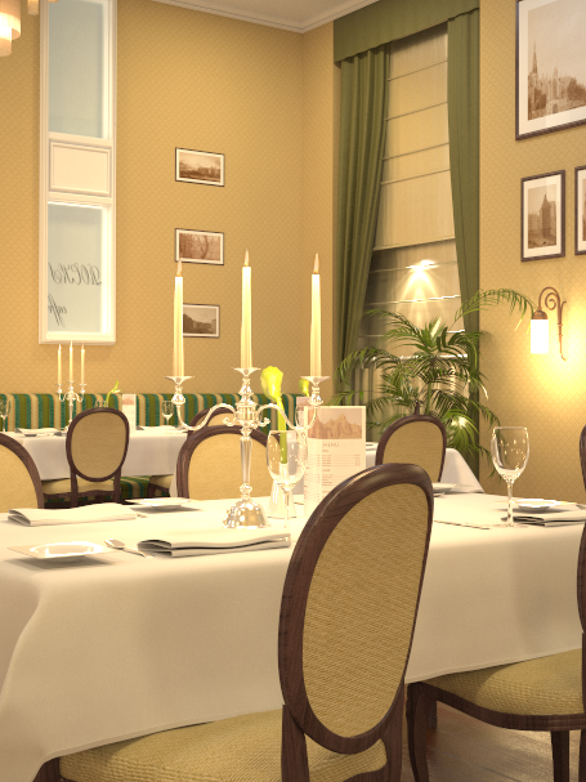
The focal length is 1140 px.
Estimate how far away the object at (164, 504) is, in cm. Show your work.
Opposite edges: (128, 503), (197, 502)
Physical span ≈ 18.1 cm
Span in pixels = √((197 − 128)² + (503 − 502)²) = 69 px
Depth = focal length × physical span / span in pixels = 1140 × 18.1 / 69 = 299.0 cm
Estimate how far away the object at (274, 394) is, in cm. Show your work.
Opposite edges: (277, 368), (286, 525)
Physical span ≈ 39.4 cm
Span in pixels = √((286 − 277)² + (525 − 368)²) = 157 px
Depth = focal length × physical span / span in pixels = 1140 × 39.4 / 157 = 286.1 cm
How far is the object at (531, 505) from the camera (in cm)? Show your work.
Opposite edges: (494, 502), (578, 508)
Physical span ≈ 22.1 cm
Span in pixels = √((578 − 494)² + (508 − 502)²) = 84 px
Depth = focal length × physical span / span in pixels = 1140 × 22.1 / 84 = 299.9 cm
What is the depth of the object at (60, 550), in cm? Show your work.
Opposite edges: (22, 555), (110, 547)
Physical span ≈ 16.3 cm
Span in pixels = √((110 − 22)² + (555 − 547)²) = 88 px
Depth = focal length × physical span / span in pixels = 1140 × 16.3 / 88 = 211.2 cm
